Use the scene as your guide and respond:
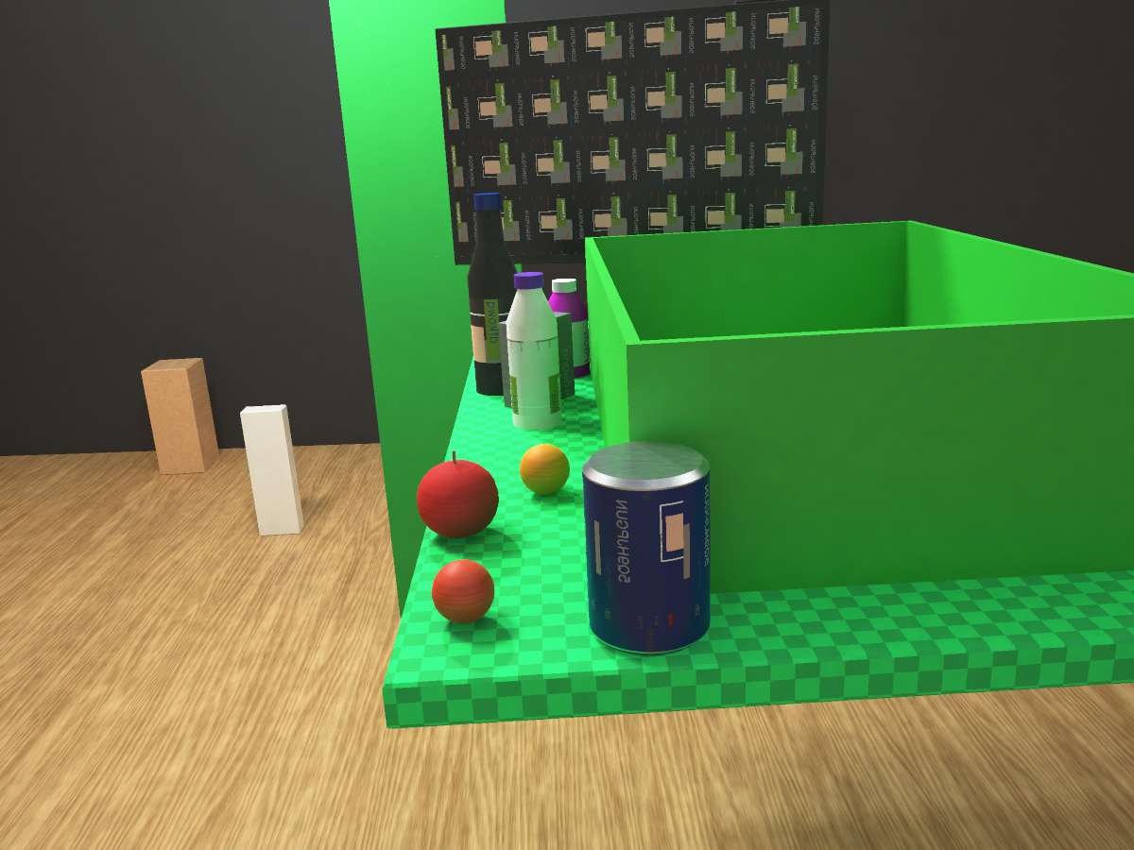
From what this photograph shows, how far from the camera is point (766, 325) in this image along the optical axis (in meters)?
1.16

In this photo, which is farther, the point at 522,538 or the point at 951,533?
the point at 522,538

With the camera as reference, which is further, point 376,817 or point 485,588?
point 376,817

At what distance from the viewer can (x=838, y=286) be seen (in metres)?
1.15

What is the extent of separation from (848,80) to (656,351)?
307.6cm

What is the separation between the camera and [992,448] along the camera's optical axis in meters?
0.58

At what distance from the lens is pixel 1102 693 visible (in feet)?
6.27

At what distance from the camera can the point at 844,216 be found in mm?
3392

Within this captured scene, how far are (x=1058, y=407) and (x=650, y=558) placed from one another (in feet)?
0.92

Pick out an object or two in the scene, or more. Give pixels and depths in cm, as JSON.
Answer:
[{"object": "bottle", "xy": [489, 293], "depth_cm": 106.2}]

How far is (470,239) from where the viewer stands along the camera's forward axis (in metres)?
1.31

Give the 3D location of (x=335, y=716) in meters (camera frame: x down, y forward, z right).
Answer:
(0.617, 1.966, -0.489)

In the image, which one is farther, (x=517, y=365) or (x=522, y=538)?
(x=517, y=365)

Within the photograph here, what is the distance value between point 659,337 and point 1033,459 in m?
0.61

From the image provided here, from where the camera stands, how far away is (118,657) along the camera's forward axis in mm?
2238

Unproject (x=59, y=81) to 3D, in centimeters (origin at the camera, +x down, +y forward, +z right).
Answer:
(-124.2, 335.5, -183.6)

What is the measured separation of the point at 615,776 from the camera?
1739 mm

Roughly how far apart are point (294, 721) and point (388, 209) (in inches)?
44.09
